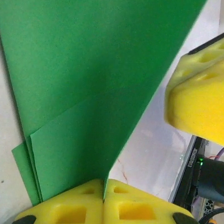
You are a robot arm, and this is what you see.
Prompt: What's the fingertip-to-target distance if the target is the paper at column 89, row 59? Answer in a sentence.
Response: The distance from the fingertips to the paper at column 89, row 59 is 6 cm.

